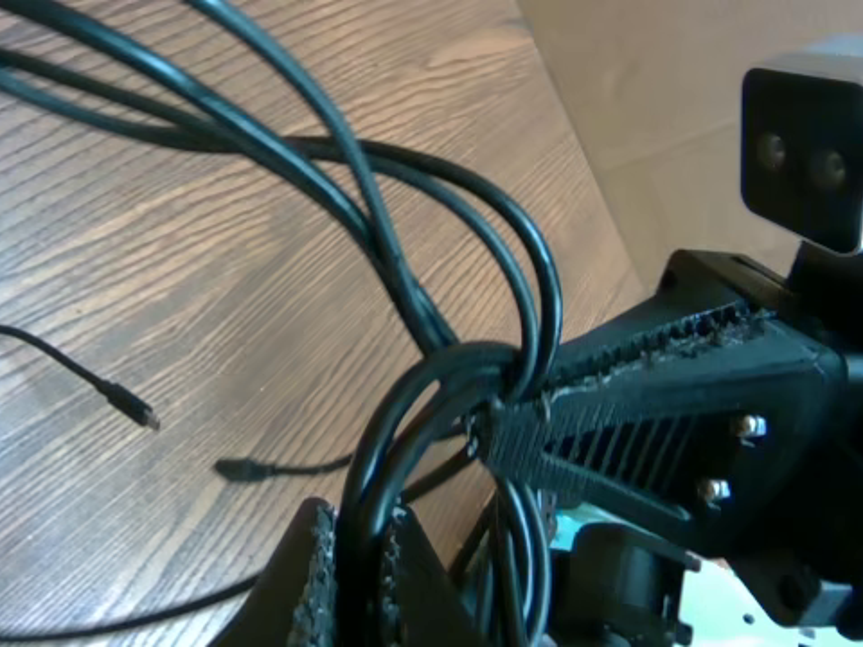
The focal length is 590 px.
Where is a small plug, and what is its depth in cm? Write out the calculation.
Position in the image: (128, 403)
Endpoints: (102, 386), (158, 424)
Apparent span = √((158 - 102)² + (424 - 386)²) = 68 px
Physical span ≈ 3.9 cm
Depth = focal length · physical span / apparent span = 590 · 3.9 / 68 = 33.8 cm
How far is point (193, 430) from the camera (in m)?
0.36
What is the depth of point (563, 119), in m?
0.77
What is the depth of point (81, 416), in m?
0.32
